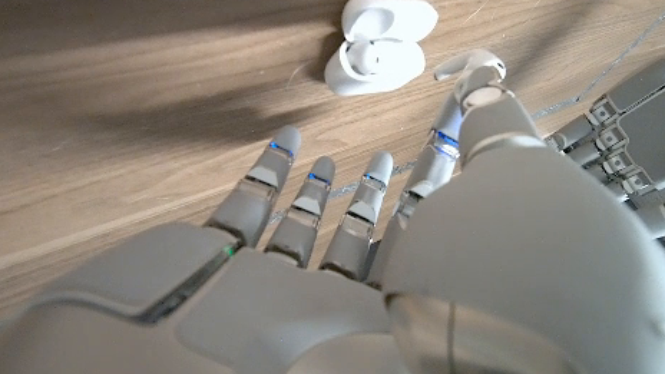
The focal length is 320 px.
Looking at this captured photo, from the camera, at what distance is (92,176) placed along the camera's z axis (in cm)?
17.9

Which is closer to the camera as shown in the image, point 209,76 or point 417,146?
point 209,76

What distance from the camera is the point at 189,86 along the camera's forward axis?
16.1 centimetres

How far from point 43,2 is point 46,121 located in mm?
50

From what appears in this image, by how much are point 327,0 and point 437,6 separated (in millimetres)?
76

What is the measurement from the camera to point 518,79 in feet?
1.056

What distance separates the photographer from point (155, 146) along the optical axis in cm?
18.1

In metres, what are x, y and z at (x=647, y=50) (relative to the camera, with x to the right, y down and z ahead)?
(0.480, -0.192, 0.455)

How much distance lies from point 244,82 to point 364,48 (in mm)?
65

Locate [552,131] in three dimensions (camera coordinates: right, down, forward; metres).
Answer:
(0.410, -0.096, 0.564)

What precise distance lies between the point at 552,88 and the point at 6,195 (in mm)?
505

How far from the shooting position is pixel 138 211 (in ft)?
0.710

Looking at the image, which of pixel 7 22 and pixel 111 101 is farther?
pixel 111 101

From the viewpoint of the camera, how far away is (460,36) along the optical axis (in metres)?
0.225

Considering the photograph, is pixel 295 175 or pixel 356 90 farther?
pixel 295 175

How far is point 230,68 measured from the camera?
0.534 feet

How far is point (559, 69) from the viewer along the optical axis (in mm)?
352
